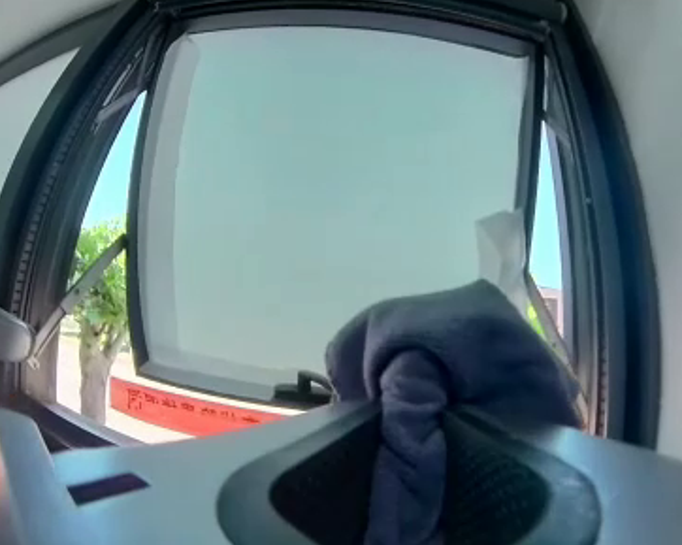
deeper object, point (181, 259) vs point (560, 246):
point (181, 259)
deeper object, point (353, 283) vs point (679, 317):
point (353, 283)
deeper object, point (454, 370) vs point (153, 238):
point (153, 238)
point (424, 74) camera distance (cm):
47.3
